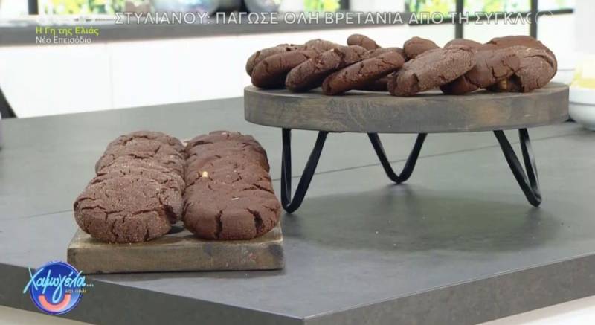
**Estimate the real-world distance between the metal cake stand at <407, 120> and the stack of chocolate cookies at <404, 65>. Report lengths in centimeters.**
Approximately 6.1 cm

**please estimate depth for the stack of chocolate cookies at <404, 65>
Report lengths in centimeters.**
Approximately 137.5 cm

